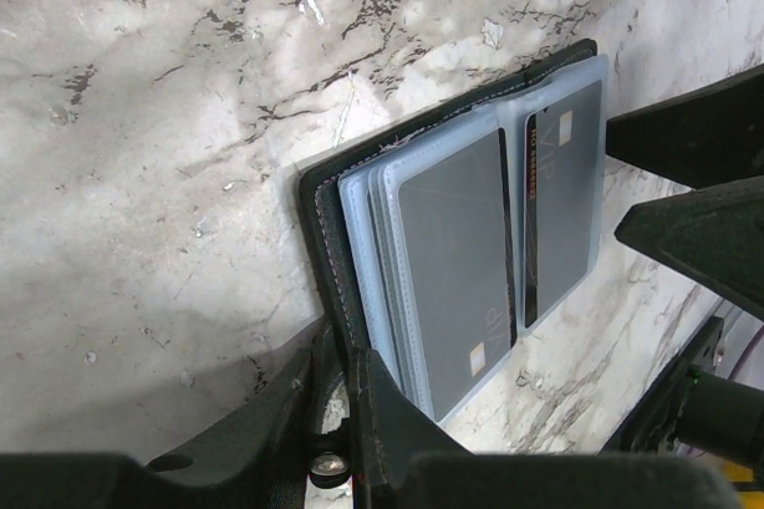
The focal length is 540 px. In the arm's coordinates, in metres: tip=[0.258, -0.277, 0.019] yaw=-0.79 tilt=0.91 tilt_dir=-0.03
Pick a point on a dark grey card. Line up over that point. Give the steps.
Dark grey card: pixel (454, 196)
Where the gripper would land: (312, 350)
Error right in the picture: about 0.043 m
Error up in the picture: about 0.042 m
Picture right, in the arm's axes = (cos(yaw), sin(yaw)) = (cos(-0.79), sin(-0.79)) = (0.704, -0.710)
Picture up, in the arm's axes = (-sin(yaw), cos(yaw)) = (0.710, 0.704)
Move = error right * picture right + error up * picture up = 0.043 * (0.704, -0.710) + 0.042 * (0.710, 0.704) = (0.060, -0.001) m
Target = tip + move = (0.258, -0.277) + (0.060, -0.001) = (0.318, -0.278) m
Distance to move = sqrt(0.060^2 + (-0.001)^2) = 0.060 m
Lined up to begin with (within 0.02 m)? 0.060 >= 0.02, so no
